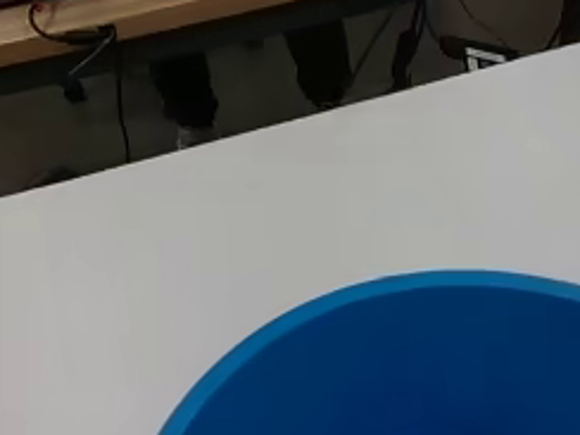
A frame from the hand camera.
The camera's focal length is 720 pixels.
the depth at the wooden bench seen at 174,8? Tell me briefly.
It's roughly 917 millimetres from the lens.
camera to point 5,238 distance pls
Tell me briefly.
420 millimetres, roughly.
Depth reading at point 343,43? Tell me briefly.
Approximately 1560 millimetres.
